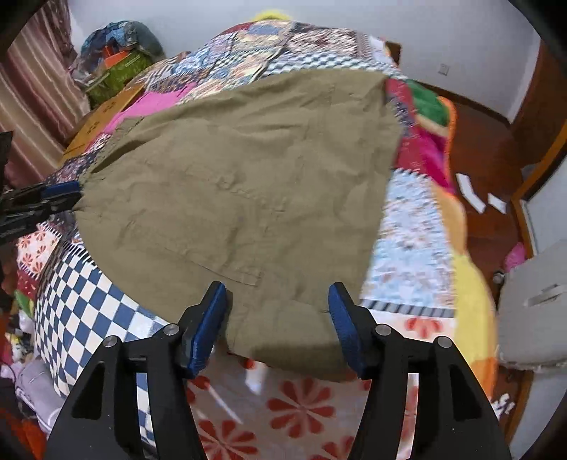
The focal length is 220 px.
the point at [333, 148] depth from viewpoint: 184 mm
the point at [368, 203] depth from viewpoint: 166 mm
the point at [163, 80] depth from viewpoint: 510 mm
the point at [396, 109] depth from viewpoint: 248 mm
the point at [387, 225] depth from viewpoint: 169 mm
